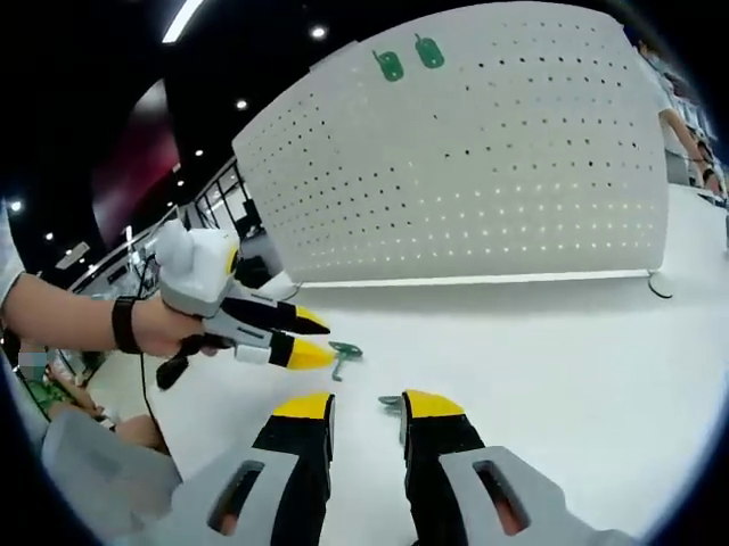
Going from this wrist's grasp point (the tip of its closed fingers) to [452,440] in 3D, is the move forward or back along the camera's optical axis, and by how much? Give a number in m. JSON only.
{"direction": "back", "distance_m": 0.065}

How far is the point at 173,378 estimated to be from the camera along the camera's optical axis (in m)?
0.335

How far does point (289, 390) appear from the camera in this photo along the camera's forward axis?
0.254 metres

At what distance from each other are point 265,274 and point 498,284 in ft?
8.172

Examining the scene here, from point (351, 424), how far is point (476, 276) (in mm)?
260

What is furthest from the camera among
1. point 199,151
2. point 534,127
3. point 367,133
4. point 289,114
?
point 199,151

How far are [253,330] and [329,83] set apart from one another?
0.329 m

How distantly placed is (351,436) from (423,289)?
23.6 cm

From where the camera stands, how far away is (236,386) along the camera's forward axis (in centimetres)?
28.6

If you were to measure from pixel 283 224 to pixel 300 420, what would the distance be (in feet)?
1.427

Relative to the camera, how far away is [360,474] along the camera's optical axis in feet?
0.469

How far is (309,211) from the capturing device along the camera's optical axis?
397 millimetres

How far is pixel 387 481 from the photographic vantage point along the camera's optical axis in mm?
132

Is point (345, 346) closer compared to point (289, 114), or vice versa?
point (345, 346)

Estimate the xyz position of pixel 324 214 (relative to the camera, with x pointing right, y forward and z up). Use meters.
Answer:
(-0.074, 0.387, 0.112)

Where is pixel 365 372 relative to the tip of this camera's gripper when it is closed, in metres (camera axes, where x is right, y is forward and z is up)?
(-0.015, 0.120, -0.044)

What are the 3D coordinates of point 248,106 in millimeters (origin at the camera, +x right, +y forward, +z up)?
(-1940, 2781, 2847)

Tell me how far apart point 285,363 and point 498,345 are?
208 mm

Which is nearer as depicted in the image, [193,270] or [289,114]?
[193,270]

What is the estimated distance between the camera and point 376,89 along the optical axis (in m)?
0.232

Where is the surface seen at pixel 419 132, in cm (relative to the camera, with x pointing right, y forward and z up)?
(6.2, 24.6, 18.0)

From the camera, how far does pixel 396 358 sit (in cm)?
25.0

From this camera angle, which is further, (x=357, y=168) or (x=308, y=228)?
(x=308, y=228)

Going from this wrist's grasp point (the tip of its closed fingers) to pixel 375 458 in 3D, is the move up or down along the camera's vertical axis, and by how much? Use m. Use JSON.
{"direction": "down", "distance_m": 0.087}

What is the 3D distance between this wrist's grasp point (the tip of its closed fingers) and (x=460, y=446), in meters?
0.071

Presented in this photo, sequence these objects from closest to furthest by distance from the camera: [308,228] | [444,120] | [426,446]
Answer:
[426,446], [444,120], [308,228]

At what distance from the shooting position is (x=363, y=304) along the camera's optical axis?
1.240ft
